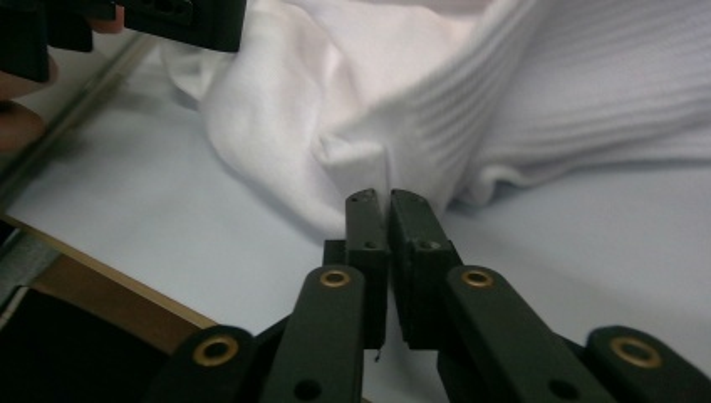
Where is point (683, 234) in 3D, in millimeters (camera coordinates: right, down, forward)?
(85, 9, 93)

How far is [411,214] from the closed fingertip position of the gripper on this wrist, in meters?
0.03

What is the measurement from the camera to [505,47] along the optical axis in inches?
3.57

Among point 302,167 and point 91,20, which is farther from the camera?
point 91,20

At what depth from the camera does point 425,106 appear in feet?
0.31

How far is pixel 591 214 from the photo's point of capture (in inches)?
4.13

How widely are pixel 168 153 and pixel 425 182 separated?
0.13m

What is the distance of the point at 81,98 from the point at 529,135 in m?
0.24

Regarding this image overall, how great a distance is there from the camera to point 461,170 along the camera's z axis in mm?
97

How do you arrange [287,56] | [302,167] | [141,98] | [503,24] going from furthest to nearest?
[141,98], [287,56], [302,167], [503,24]

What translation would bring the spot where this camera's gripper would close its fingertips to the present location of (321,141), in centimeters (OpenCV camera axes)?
(-1.9, -2.5, -0.1)

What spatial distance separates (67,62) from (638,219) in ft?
0.95

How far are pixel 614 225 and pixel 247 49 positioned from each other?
0.14m

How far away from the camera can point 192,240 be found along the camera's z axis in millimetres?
138

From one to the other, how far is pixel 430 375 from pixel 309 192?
0.06m

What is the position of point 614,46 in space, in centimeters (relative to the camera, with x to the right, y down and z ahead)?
(7.3, -4.3, 10.1)

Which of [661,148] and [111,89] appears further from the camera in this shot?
[111,89]

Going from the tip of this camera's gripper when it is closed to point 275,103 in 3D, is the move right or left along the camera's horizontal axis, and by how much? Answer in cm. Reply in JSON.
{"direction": "left", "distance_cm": 3.7}

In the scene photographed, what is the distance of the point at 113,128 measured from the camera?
19.5 centimetres

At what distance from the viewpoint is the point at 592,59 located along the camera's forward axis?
0.334 ft

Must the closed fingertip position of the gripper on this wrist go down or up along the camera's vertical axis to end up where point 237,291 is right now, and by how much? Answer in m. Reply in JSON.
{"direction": "down", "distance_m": 0.024}

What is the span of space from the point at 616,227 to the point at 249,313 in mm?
111

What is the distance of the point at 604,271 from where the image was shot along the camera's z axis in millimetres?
94

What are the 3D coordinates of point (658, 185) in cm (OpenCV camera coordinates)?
(8.5, -0.4, 10.2)

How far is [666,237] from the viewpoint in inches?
3.71

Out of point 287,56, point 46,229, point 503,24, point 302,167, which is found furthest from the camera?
point 46,229

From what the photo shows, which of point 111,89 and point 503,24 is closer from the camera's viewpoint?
point 503,24
